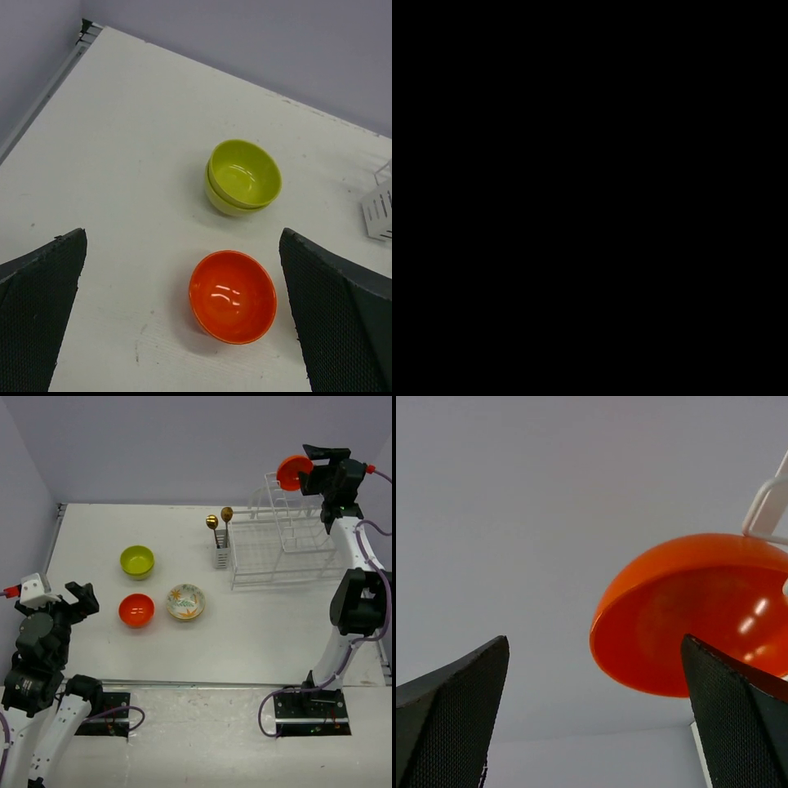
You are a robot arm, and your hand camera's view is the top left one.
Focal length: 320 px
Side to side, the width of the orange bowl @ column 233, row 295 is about 11.0 centimeters.
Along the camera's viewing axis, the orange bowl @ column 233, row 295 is 41.1 centimeters out.
